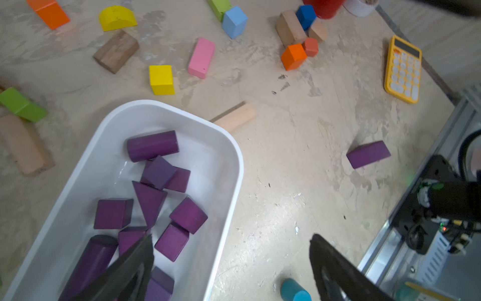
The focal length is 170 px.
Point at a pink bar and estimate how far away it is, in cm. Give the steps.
Location: (204, 49)
Opposite edges: (195, 75), (207, 40)
Size in pixels = sqrt((207 - 195)^2 + (75 - 40)^2) = 37 px
Actual size: about 6.1 cm
Distance from the camera = focal length * actual size / size in pixels = 170 * 6.1 / 37 = 28.0 cm
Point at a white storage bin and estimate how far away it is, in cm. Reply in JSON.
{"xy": [104, 173], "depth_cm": 19.4}
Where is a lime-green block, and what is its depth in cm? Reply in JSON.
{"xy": [35, 115], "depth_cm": 21.0}
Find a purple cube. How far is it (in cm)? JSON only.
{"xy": [114, 209], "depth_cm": 19.1}
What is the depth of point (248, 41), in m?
0.315
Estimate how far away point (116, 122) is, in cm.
18.4
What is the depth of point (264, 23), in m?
0.332
